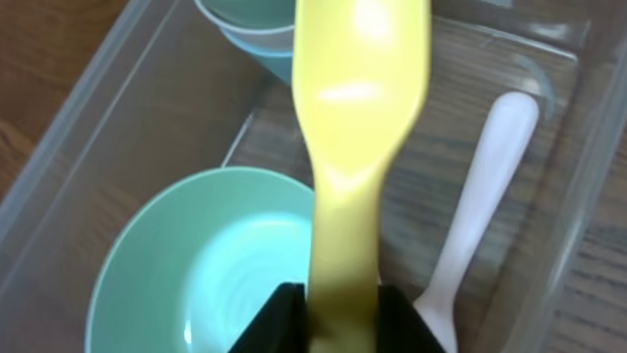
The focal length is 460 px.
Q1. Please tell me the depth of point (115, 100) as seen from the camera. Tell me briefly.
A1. Looks like 7.7 inches.

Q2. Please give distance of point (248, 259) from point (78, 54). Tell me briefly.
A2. Best guess: 9.0 inches.

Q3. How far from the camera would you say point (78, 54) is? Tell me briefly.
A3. About 13.6 inches from the camera.

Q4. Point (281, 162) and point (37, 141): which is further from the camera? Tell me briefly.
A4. Point (37, 141), I'd say.

